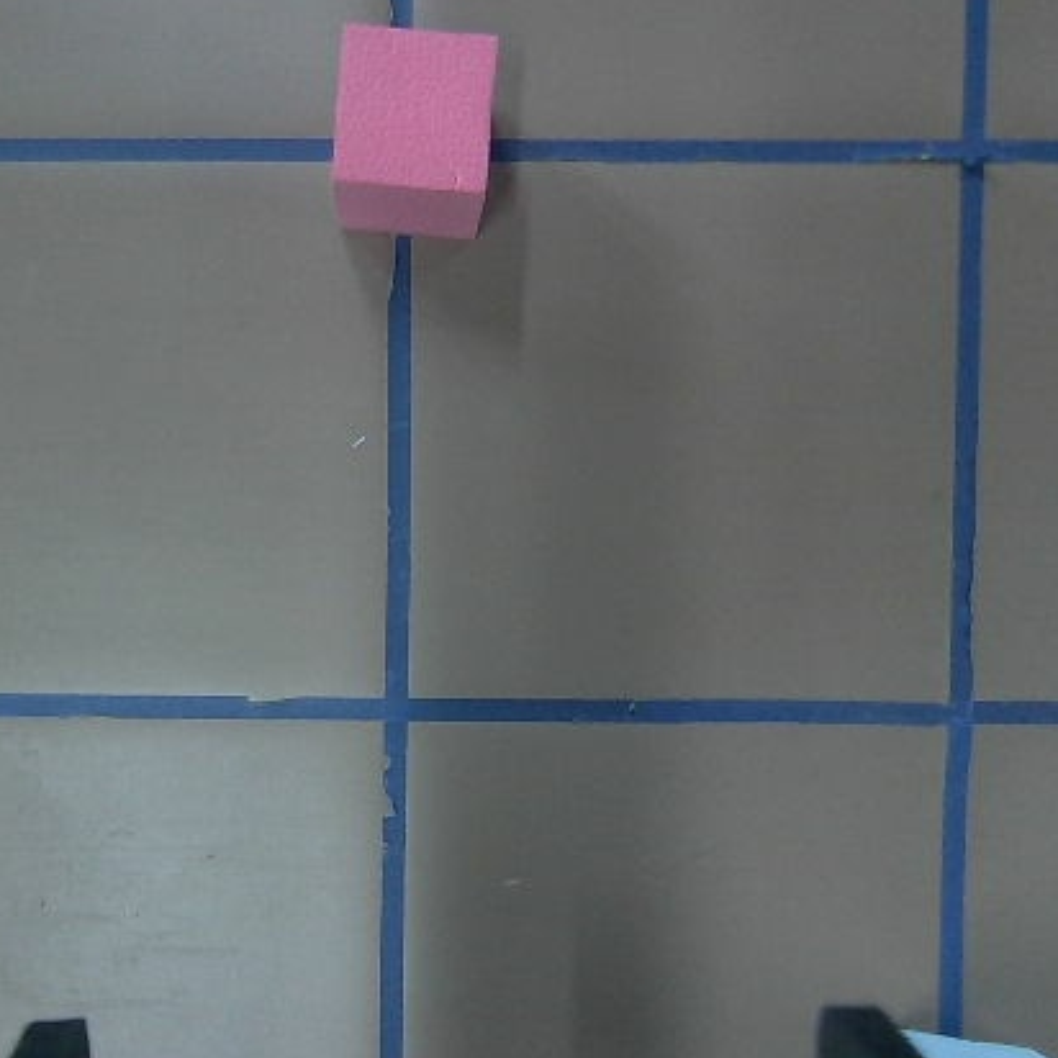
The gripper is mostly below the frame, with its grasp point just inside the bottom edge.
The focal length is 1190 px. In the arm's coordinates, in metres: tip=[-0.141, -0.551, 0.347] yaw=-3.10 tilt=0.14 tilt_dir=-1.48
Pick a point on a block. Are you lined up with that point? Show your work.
Block: pixel (417, 88)
Spot straight below the gripper: (397, 772)
Error right in the image ≈ 0.012 m
Error up in the image ≈ 0.264 m
Image right, in the arm's axes = (cos(yaw), sin(yaw)) = (cos(-3.10), sin(-3.10)) = (-0.999, -0.042)
Image up, in the arm's axes = (-sin(yaw), cos(yaw)) = (0.042, -0.999)
Move = error right · image right + error up · image up = 0.012 · (-0.999, -0.042) + 0.264 · (0.042, -0.999) = (-0.001, -0.264) m
Target = tip + move = (-0.141, -0.551) + (-0.001, -0.264) = (-0.142, -0.815) m
Distance to move = √((-0.001)² + (-0.264)²) = 0.264 m
Lined up (within 0.02 m)? 0.264 ≥ 0.02, so no
